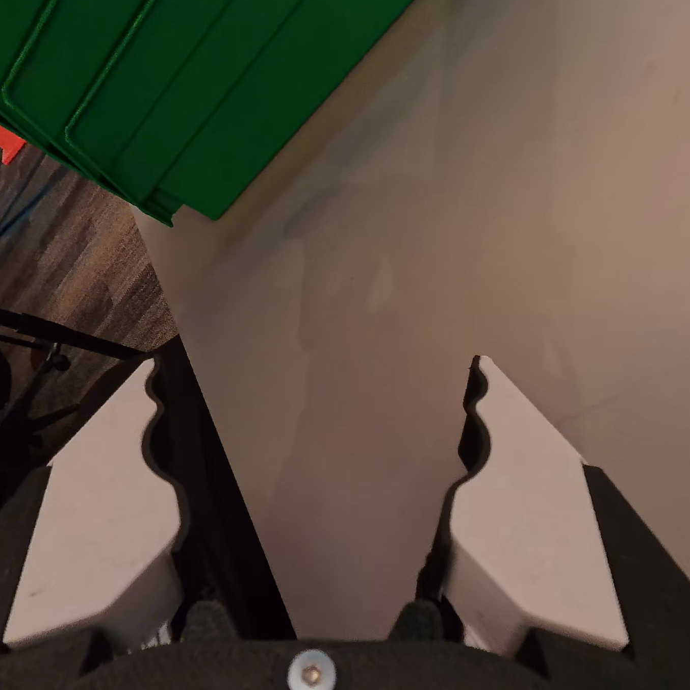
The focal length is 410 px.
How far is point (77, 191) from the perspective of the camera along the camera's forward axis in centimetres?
216.2

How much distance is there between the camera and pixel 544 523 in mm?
73

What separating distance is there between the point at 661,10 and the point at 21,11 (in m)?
0.254

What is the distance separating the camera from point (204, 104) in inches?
9.40

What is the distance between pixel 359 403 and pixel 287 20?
19.9 cm

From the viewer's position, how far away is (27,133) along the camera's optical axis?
0.690ft

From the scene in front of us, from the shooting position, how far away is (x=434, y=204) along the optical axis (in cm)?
21.0

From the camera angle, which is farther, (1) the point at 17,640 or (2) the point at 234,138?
(2) the point at 234,138

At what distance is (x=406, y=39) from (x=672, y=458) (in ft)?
0.799

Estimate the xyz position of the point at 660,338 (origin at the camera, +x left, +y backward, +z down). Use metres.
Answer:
(-0.106, -0.147, -0.001)

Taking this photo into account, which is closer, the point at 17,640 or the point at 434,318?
the point at 17,640

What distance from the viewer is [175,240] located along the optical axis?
1.046 ft

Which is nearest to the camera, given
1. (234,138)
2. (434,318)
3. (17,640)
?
(17,640)

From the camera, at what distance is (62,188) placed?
89.52 inches

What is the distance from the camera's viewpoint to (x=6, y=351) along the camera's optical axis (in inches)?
82.59

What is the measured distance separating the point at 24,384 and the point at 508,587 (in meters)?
2.415

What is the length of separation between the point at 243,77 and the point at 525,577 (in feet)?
0.871

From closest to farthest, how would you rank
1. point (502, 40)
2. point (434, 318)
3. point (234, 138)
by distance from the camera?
point (434, 318)
point (502, 40)
point (234, 138)

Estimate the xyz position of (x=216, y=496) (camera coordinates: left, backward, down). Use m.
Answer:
(0.079, -0.237, 0.094)

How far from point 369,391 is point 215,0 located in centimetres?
19.8

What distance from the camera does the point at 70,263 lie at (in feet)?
6.559

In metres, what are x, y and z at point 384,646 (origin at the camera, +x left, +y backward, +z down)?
(-0.005, -0.049, 0.039)

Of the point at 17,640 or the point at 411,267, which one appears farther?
the point at 411,267
